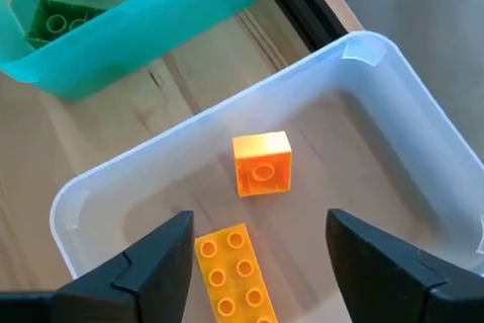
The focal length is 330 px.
Question: Seen from the camera, does reaching the green block located at x=59, y=17 from its left put the hand between the orange block located at x=238, y=296 and the green block located at x=59, y=17?
Answer: no

Question: Would sliding the orange block located at x=238, y=296 a little leftward in the image bring it nearer to the green block located at x=59, y=17?
Answer: yes

